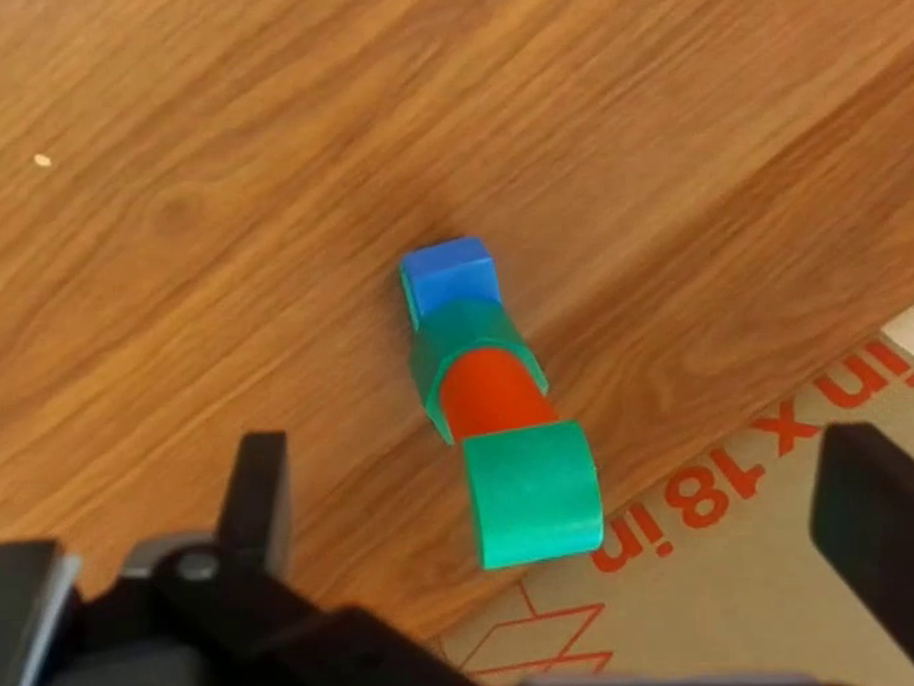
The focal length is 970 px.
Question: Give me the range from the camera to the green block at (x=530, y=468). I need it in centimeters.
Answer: 23.7 centimeters

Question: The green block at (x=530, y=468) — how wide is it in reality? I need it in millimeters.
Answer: 31 millimeters

